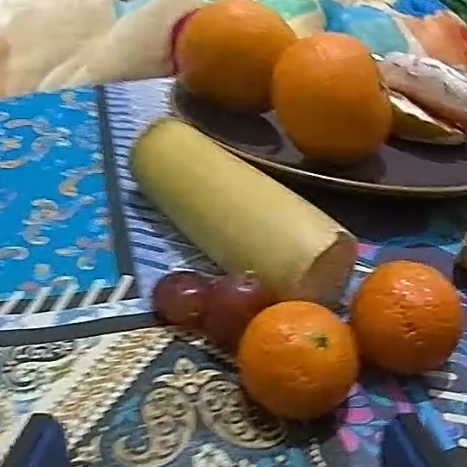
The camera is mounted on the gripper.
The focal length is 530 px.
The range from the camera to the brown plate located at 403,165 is 253 mm.
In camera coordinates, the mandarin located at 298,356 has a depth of 135 mm.
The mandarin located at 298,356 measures 32 mm across.
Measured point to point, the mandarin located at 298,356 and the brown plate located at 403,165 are 158 mm apart.
